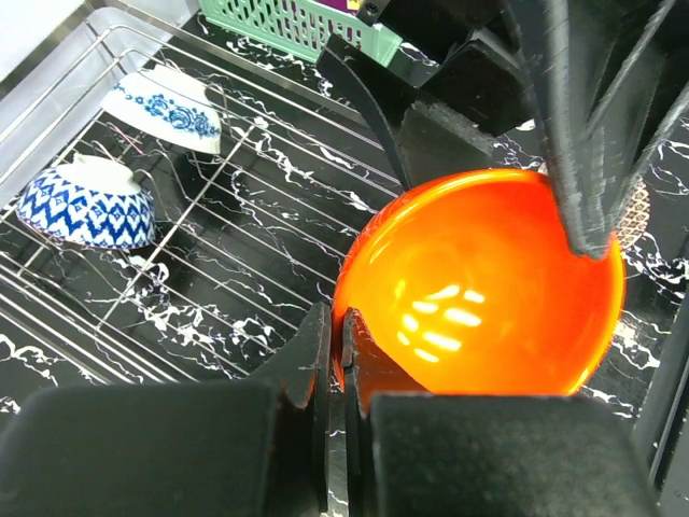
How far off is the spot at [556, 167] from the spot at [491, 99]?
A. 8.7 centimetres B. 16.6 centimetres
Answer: A
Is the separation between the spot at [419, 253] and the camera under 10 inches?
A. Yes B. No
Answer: A
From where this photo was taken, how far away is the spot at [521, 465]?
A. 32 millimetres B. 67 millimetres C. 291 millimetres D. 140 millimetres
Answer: A
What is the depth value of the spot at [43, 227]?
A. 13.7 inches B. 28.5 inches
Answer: A
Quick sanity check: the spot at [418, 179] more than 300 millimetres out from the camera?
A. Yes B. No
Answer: B
